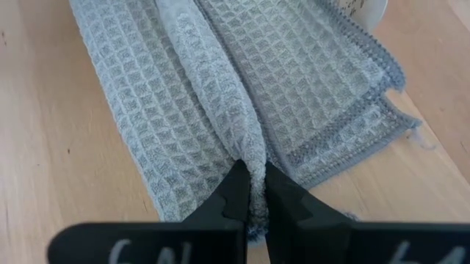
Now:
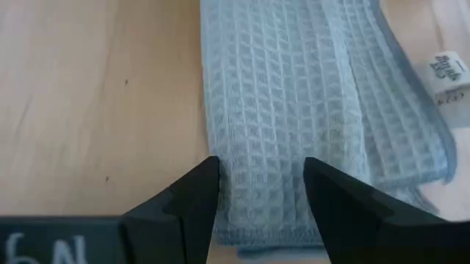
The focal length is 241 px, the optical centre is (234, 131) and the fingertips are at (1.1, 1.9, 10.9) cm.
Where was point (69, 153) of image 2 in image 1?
[50, 231]
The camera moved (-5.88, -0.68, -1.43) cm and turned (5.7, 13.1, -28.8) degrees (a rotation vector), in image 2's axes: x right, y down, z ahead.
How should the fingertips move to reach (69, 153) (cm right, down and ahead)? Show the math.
In image 1: (50, 231)
Lens distortion: small
Without the rotation = (50, 231) rotated by (-5.7, -13.1, 28.8) degrees = (-110, 140)
Disparity in x = -110 − 69 = -179 px
Pixels from centre = -110 − 234 = -344 px
Depth = (focal length × move right − pixels from centre × move ahead) ÷ disparity = (241 × (-5.88) − (-344) × (-1.43)) ÷ (-179) = (-1417.08 − 491.92) ÷ (-179) = -1909 ÷ (-179) = 10.7 cm
Right of the camera ≈ -7.5 cm
Down from the camera ≈ 1.0 cm
From the fingertips = (right, down, depth) − fingertips = (-7.5, 1.0, 10.7) − (1.1, 1.9, 10.9) = (-8.6, -0.9, -0.2) cm
Between the fingers? no
